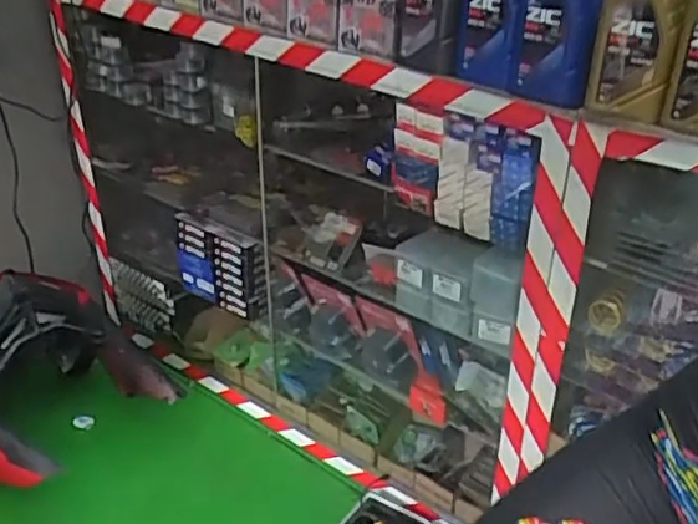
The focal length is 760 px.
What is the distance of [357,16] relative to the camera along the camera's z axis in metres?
1.406

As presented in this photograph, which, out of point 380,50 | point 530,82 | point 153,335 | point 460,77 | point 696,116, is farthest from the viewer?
point 153,335

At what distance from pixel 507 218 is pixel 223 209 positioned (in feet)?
2.768

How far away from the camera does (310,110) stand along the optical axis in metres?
1.619

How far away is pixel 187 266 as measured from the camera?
200.7cm

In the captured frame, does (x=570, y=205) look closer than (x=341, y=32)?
Yes

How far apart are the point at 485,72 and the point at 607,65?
22.9 centimetres

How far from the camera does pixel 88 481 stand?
1.923m

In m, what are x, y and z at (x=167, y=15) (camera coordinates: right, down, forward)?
(-0.397, -0.543, 1.738)

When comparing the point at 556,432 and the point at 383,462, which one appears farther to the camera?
the point at 383,462

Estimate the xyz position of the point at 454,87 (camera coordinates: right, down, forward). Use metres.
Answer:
(0.182, -0.296, 1.287)

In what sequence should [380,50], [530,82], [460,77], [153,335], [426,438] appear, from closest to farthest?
[530,82] → [460,77] → [380,50] → [426,438] → [153,335]

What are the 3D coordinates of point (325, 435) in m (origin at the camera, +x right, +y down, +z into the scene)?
(-0.055, 0.417, 1.816)

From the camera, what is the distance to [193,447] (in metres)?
2.095

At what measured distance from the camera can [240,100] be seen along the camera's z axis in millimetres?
1690

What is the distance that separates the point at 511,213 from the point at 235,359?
1.011 meters

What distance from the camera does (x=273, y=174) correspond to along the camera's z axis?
75.35 inches

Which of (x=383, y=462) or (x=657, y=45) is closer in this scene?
(x=657, y=45)

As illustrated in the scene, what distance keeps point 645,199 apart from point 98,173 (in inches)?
60.76

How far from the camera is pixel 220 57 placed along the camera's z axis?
1656 mm

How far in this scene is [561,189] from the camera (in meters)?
1.174

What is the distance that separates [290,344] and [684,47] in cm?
120.2

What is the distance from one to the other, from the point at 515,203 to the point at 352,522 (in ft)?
2.809
